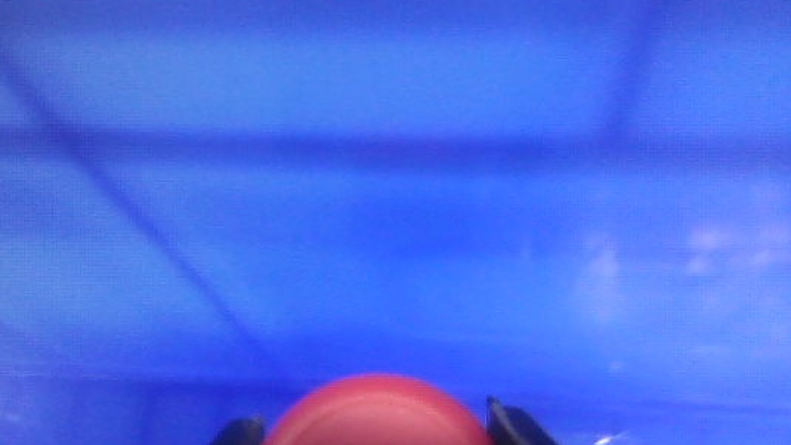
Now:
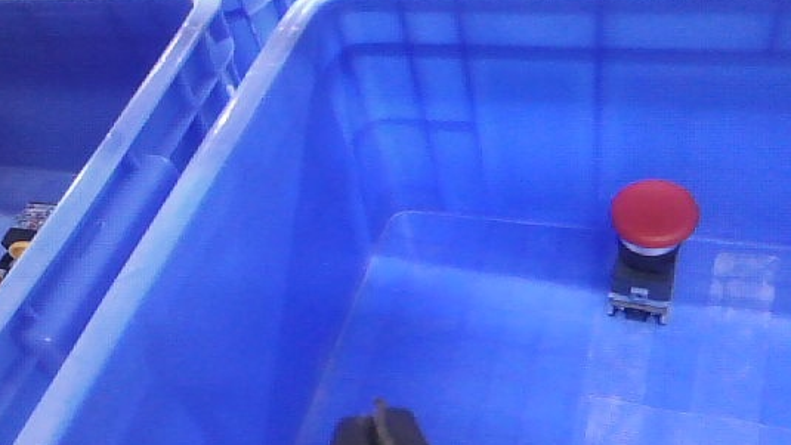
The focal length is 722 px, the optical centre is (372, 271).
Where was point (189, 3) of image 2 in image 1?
out of view
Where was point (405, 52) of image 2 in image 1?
out of view
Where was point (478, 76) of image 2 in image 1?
out of view
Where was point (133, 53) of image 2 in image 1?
out of view
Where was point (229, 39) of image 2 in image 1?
out of view
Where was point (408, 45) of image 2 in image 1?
out of view
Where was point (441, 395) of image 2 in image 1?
out of view
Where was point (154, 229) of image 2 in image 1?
out of view
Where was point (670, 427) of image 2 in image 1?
out of view
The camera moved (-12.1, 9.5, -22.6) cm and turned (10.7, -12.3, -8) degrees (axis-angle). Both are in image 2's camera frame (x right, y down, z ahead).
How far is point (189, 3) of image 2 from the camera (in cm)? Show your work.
In image 1: out of view, so can't triangulate
Depth ≈ 37.3 cm
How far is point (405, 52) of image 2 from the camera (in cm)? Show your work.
In image 1: out of view, so can't triangulate
Depth ≈ 36.1 cm
